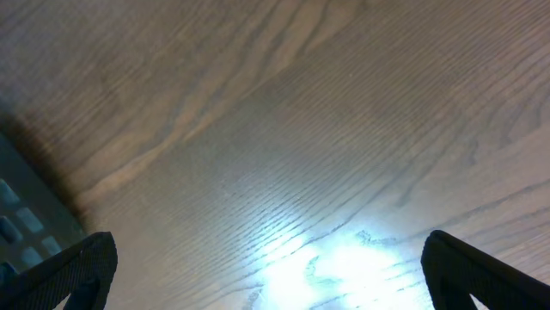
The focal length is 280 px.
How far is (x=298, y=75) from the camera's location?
26.7cm

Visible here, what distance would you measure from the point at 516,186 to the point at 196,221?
0.326 meters

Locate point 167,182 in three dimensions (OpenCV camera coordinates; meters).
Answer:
(-0.114, 0.031, 0.301)

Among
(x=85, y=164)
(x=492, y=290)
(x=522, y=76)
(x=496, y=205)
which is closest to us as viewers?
(x=492, y=290)

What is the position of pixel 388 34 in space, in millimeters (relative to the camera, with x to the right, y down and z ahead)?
(105, -108, 253)

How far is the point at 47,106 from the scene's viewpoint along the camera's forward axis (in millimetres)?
298

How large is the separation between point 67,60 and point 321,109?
0.267 m

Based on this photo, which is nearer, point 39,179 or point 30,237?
point 30,237

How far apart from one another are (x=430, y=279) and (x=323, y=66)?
0.213 meters

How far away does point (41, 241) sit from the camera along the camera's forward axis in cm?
26.2

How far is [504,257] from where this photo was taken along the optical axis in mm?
283

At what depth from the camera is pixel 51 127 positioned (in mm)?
302

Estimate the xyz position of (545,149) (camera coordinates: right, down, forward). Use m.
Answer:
(0.256, -0.004, 0.259)

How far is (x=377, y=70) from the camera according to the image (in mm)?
260

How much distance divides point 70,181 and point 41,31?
159 mm

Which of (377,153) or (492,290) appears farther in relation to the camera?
(377,153)

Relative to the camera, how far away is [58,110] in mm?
298

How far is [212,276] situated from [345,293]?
0.150 m

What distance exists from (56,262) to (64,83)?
0.293m

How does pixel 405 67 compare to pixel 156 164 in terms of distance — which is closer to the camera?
pixel 405 67

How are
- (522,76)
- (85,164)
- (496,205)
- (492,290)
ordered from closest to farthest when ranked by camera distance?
(492,290) → (522,76) → (496,205) → (85,164)

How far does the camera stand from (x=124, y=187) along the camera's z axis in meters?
0.307

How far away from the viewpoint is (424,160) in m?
0.271
